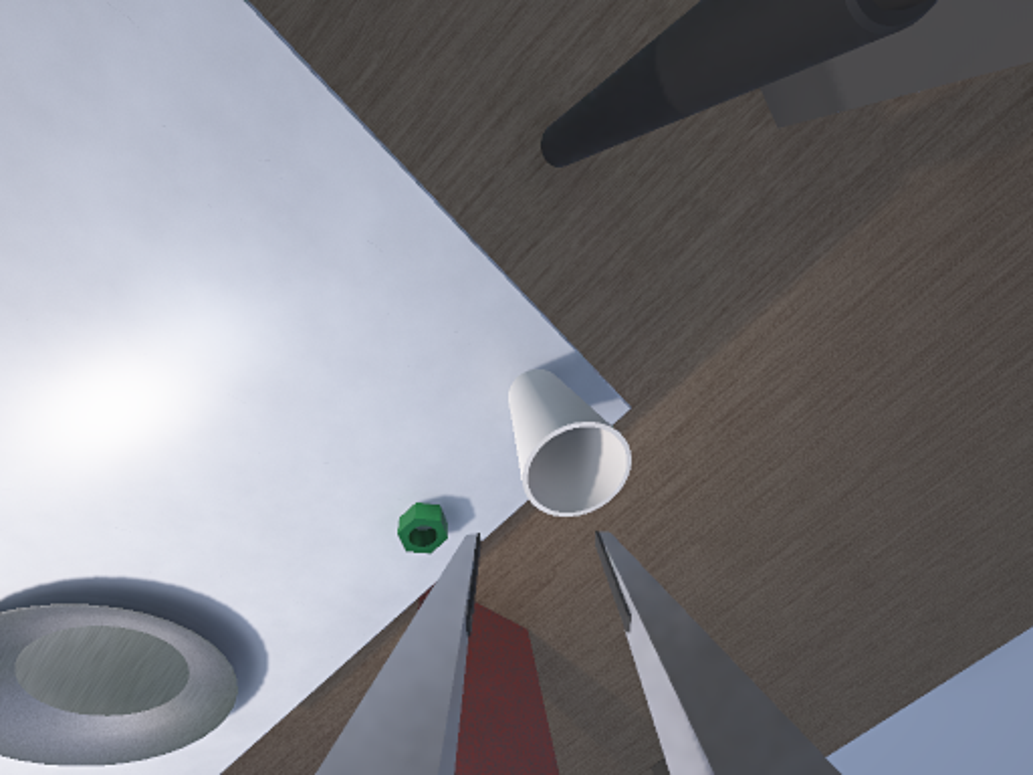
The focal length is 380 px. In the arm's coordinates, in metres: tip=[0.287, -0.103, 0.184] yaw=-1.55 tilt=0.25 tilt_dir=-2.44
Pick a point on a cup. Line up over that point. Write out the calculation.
Cup: pixel (569, 457)
Where the gripper would land: (483, 364)
Offset right in the image: about 0.055 m
Offset up in the image: about -0.054 m
Image right, in the arm's axes = (cos(yaw), sin(yaw)) = (cos(-1.55), sin(-1.55)) = (0.021, -1.000)
Image up, in the arm's axes = (-sin(yaw), cos(yaw)) = (1.000, 0.021)
Move = offset right * image right + offset up * image up = 0.055 * (0.021, -1.000) + (-0.054) * (1.000, 0.021) = (-0.053, -0.056) m
Goal = tip + move = (0.287, -0.103) + (-0.053, -0.056) = (0.234, -0.159) m
Length of the move = sqrt((-0.053)^2 + (-0.056)^2) = 0.077 m
Lined up already (within 0.02 m)? 0.077 >= 0.02, so no
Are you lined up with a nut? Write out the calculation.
Nut: pixel (422, 537)
Where the gripper would land: (483, 364)
Offset right in the image: about -0.063 m
Offset up in the image: about -0.162 m
Image right, in the arm's axes = (cos(yaw), sin(yaw)) = (cos(-1.55), sin(-1.55)) = (0.021, -1.000)
Image up, in the arm's axes = (-sin(yaw), cos(yaw)) = (1.000, 0.021)
Move = offset right * image right + offset up * image up = -0.063 * (0.021, -1.000) + (-0.162) * (1.000, 0.021) = (-0.163, 0.060) m
Goal = tip + move = (0.287, -0.103) + (-0.163, 0.060) = (0.124, -0.043) m
Length of the move = sqrt((-0.163)^2 + 0.060^2) = 0.174 m
Lined up (within 0.02 m)? 0.174 >= 0.02, so no
